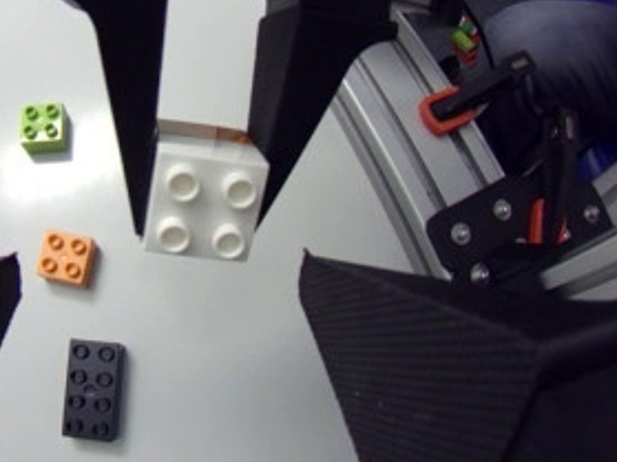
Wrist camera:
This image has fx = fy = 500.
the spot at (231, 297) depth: 0.324 m
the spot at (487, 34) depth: 0.674 m
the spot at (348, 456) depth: 0.309 m
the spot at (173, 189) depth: 0.131 m
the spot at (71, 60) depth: 0.349 m
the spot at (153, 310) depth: 0.311 m
